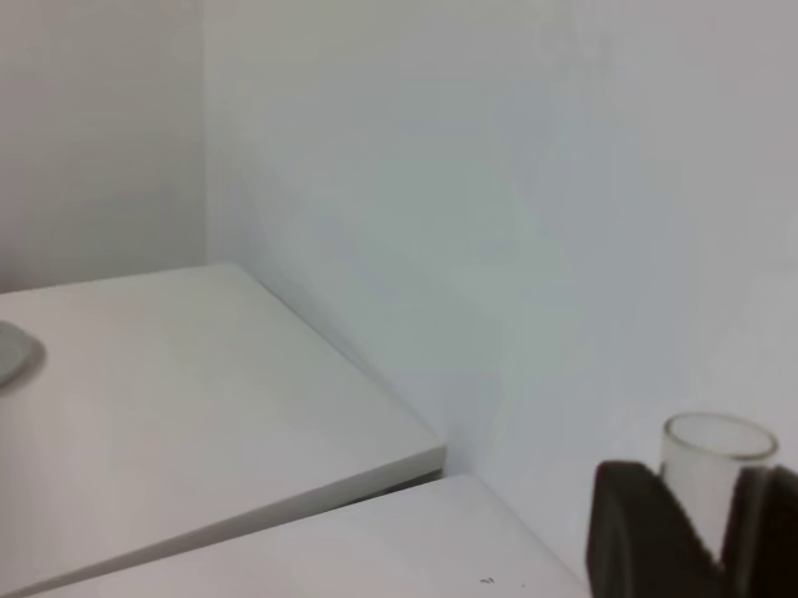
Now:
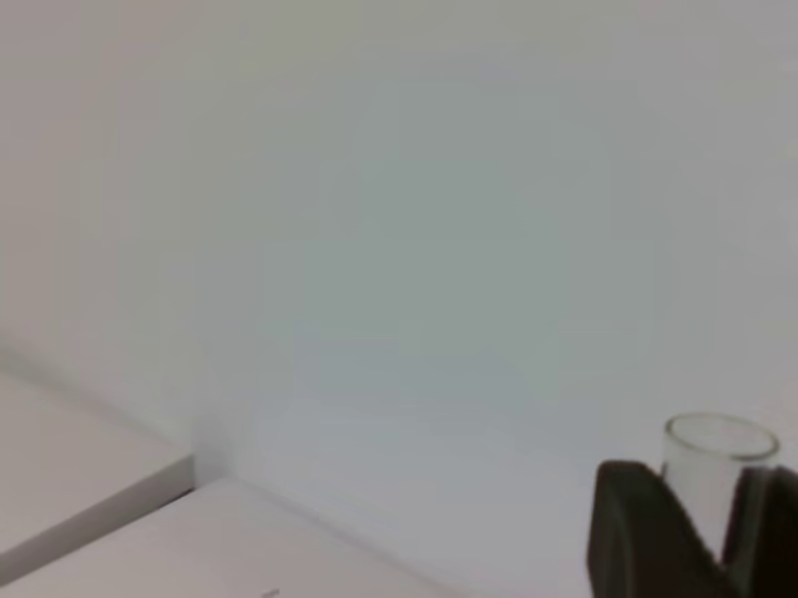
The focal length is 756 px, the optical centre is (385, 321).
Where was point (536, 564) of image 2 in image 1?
out of view
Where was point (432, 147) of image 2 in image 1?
[674, 306]
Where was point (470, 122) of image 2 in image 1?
[708, 301]
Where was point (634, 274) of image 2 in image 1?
out of view
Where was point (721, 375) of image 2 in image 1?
out of view
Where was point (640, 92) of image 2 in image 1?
out of view
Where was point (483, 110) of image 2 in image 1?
[719, 296]
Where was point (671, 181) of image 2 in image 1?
out of view
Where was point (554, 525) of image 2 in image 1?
out of view
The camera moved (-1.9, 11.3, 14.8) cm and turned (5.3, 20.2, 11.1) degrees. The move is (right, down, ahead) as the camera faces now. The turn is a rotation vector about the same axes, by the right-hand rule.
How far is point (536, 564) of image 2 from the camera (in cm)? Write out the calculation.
Same point in image 1: out of view, so can't triangulate
Estimated depth: about 44.2 cm
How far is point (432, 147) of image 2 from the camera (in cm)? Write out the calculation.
Same point in image 1: (674, 306)
Lens distortion: small
Without the rotation = (674, 306) rotated by (-5.3, -20.2, -11.1) degrees = (395, 348)
Parallax in y = 348 - 147 = 201 px
Pixels from centre = 348 - 321 = 27 px
Depth = (focal length * move down - pixels from centre * move ahead) / parallax = (756 * 11.3 - 27 * 14.8) / 201 = (8542.8 - 399.6) / 201 = 8143.2 / 201 = 40.5 cm
